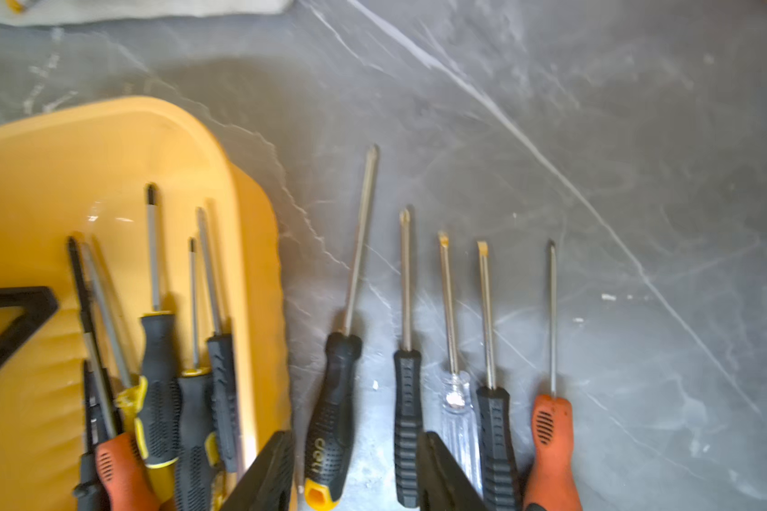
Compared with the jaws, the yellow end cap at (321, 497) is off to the left.
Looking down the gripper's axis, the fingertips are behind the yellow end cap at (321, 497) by 0.031 m.
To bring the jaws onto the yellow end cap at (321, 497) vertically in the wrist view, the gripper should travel 0.080 m down.
